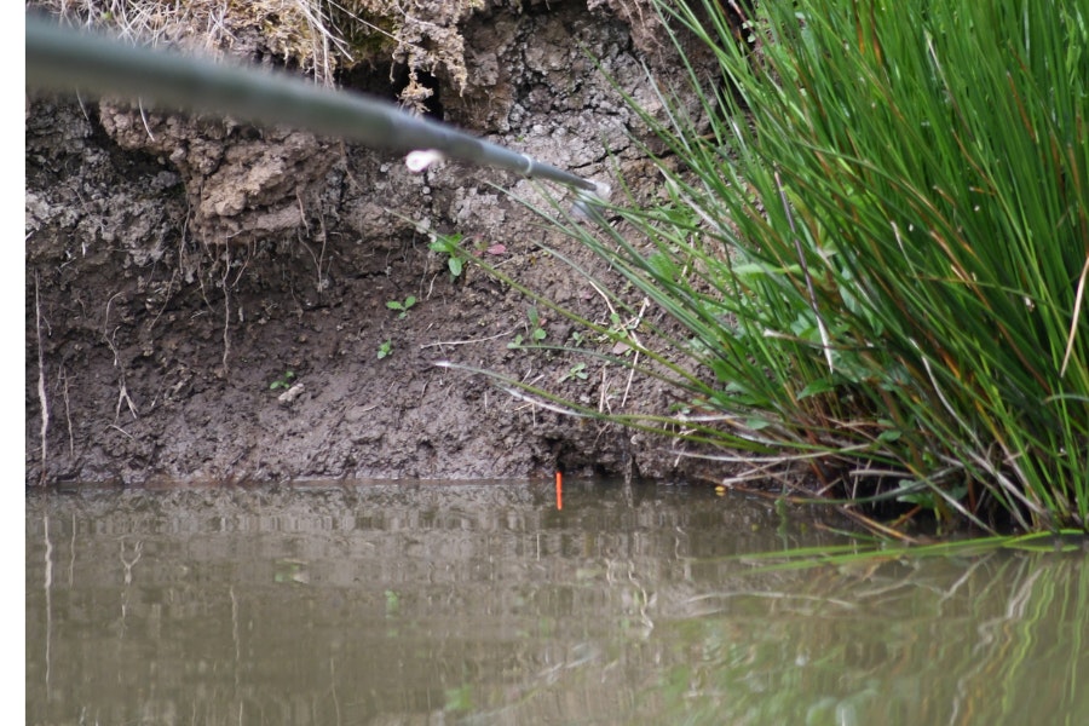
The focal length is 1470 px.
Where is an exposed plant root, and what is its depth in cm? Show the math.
Location: (41, 386)
Opposite edges: (36, 275), (44, 483)
Apparent size = √((44 − 36)² + (483 − 275)²) = 208 px
Real size ≈ 27.0 cm
Depth = focal length × real size ÷ apparent size = 1470 × 27.0 ÷ 208 = 190.8 cm
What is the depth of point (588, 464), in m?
1.805
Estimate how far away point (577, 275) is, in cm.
188.7
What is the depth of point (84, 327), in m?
1.924
